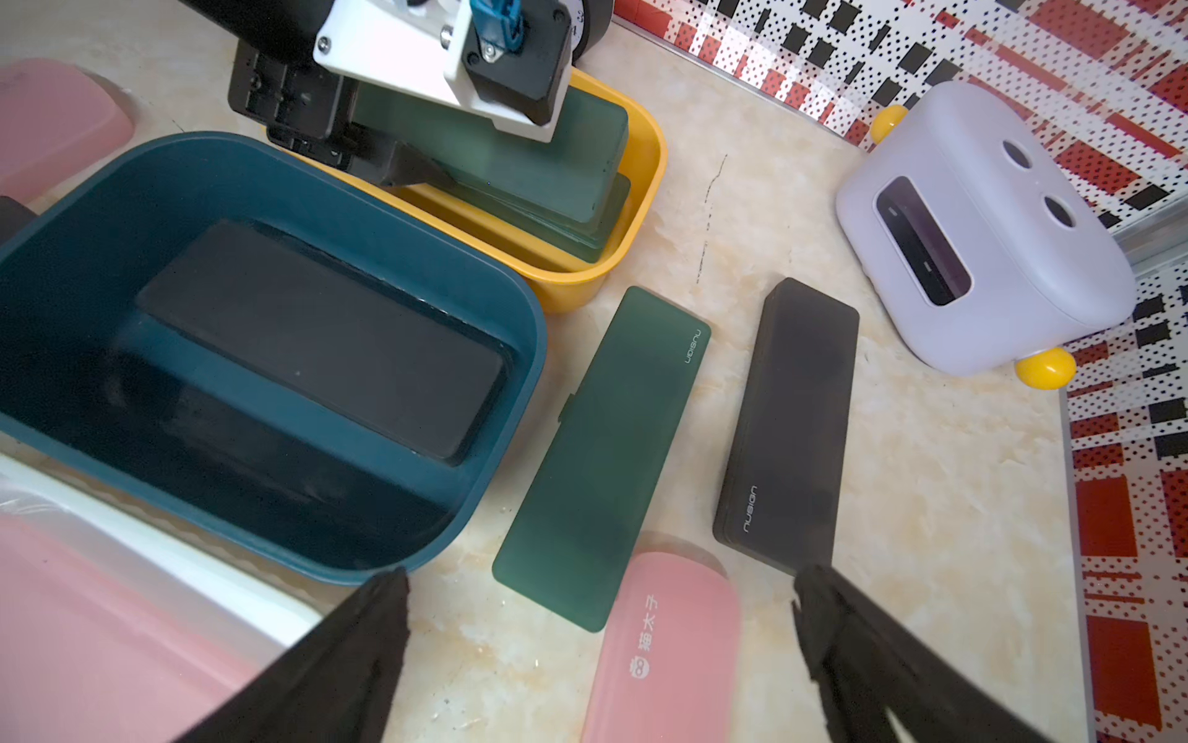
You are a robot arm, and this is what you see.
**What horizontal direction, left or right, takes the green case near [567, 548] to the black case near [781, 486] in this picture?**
right

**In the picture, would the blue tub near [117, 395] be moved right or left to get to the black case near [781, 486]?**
right

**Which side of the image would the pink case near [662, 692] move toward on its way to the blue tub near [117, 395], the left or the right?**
left

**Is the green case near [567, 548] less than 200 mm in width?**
yes

